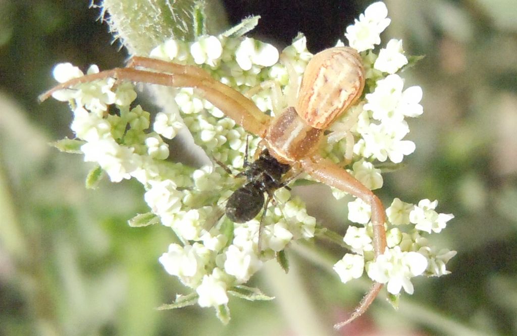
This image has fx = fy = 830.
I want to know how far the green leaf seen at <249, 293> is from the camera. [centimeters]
4.0 cm
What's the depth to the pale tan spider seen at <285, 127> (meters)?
0.044 m
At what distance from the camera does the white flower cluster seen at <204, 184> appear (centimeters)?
4.1 cm
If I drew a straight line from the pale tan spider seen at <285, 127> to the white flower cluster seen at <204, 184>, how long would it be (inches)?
0.2 in
